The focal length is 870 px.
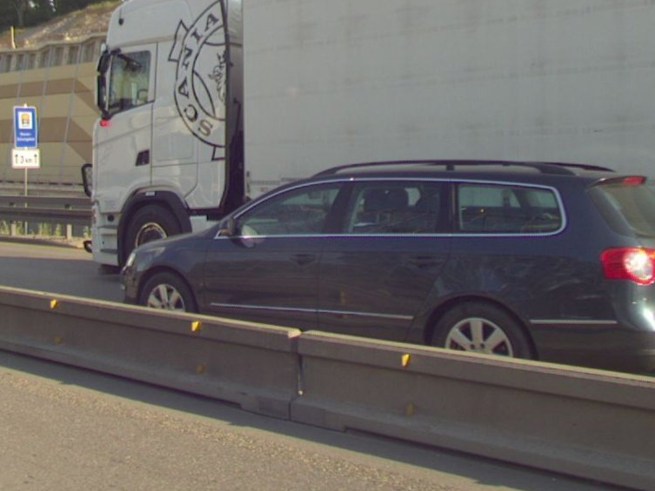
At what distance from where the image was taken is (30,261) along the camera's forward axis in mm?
14028

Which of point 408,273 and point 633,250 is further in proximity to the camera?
point 408,273

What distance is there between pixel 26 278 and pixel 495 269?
26.6 ft

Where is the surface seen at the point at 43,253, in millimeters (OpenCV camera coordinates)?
(-5233, 154, 15549)

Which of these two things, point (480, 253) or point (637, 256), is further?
point (480, 253)

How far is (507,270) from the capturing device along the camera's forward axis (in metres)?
5.45

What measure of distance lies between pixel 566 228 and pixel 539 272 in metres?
0.29

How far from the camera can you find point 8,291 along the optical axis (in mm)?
10277

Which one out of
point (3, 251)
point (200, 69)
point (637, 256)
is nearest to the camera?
point (637, 256)

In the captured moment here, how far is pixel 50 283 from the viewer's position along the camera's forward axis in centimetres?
1113

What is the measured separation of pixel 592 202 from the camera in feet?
21.9

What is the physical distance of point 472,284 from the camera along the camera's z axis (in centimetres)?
551

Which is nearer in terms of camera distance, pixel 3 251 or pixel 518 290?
pixel 518 290

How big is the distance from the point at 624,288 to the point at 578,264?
0.89 feet

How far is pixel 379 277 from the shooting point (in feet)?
19.4

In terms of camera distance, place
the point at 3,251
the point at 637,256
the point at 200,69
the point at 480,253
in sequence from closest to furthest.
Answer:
1. the point at 637,256
2. the point at 480,253
3. the point at 200,69
4. the point at 3,251

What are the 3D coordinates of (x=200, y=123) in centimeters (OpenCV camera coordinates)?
(-154, -143, 1030)

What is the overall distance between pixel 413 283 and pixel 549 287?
0.89 meters

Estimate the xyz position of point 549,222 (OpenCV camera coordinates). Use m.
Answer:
(1.28, -0.14, 5.31)

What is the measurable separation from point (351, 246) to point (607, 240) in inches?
64.5

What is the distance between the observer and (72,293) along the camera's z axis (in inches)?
408

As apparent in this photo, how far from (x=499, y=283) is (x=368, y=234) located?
1.00 meters

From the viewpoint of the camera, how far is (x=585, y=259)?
17.1 feet
